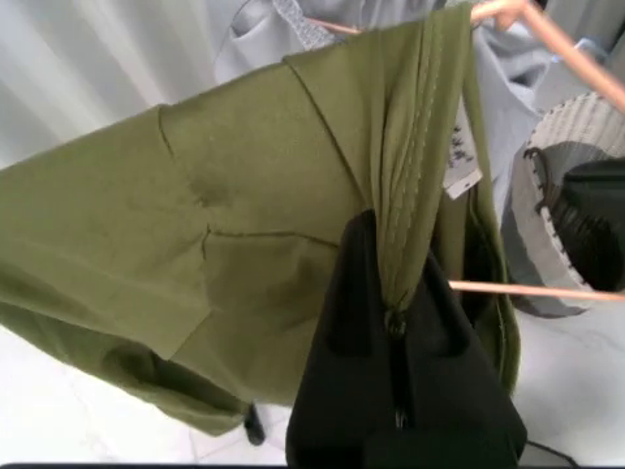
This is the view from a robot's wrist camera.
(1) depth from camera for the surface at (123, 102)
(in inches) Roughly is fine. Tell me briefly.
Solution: The estimated depth of the surface at (123, 102) from the camera is 46in.
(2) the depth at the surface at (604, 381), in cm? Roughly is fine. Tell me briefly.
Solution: The surface at (604, 381) lies at roughly 103cm from the camera.
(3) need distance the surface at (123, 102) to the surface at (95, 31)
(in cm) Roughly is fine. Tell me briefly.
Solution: The actual distance between the surface at (123, 102) and the surface at (95, 31) is close to 20cm.
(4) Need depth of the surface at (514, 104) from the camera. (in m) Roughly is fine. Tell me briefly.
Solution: The surface at (514, 104) has a depth from the camera of 0.40m.
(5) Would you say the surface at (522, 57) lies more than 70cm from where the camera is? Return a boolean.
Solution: false
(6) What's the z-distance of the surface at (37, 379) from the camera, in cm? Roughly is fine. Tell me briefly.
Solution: The surface at (37, 379) sits 132cm from the camera.
